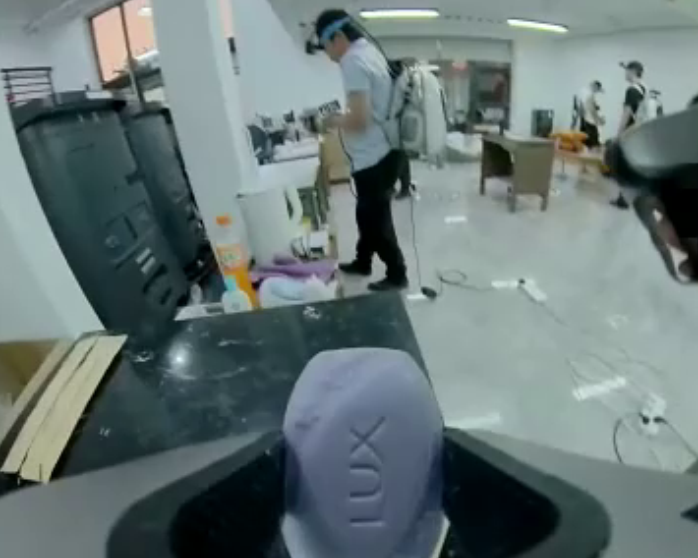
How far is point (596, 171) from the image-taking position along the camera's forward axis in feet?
13.153

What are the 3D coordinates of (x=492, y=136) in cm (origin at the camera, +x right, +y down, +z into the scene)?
(159.0, -161.8, 294.5)

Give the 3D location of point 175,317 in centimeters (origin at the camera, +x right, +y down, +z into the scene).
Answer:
(-69.2, 14.9, 109.5)

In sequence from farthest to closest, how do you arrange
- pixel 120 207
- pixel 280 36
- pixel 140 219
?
pixel 280 36 → pixel 140 219 → pixel 120 207

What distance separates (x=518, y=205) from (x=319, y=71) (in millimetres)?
3715

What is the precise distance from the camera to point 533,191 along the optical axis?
2.846 meters

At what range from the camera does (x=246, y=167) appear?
1246 millimetres

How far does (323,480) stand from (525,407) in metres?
1.298

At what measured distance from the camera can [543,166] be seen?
2709 mm

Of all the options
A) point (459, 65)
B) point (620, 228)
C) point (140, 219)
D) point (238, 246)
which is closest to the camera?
point (238, 246)

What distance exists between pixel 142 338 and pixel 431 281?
1774 millimetres

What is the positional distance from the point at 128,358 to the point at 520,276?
2098 mm

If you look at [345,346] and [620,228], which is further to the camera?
[620,228]

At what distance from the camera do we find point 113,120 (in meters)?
0.861

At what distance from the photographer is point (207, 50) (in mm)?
919

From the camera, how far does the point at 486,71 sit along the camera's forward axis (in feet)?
14.617

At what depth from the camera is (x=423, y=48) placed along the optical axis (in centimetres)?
432.9

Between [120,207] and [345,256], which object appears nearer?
[120,207]

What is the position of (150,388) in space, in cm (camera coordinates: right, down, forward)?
(-21.5, 11.5, 27.7)

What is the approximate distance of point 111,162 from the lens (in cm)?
84.4

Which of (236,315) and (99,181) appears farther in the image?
(99,181)

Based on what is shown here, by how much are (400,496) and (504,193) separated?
3.896m

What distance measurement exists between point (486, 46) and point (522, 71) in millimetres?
800
